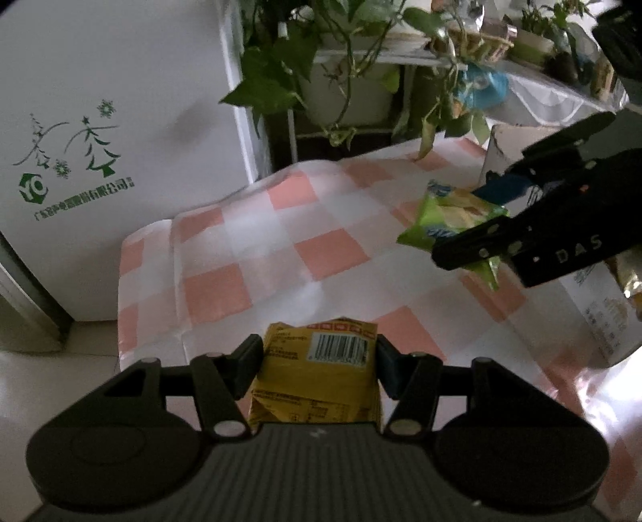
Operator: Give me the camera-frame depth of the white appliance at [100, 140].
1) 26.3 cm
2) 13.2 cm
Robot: 1
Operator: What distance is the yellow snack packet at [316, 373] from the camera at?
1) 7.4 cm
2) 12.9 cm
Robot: 2
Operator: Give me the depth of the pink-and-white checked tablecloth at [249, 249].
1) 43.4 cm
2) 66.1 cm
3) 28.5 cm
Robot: 3
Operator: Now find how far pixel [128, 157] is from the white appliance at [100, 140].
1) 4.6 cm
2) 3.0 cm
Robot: 1
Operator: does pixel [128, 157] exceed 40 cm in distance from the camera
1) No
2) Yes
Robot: 1
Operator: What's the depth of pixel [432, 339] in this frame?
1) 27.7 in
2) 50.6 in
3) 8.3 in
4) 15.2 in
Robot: 3
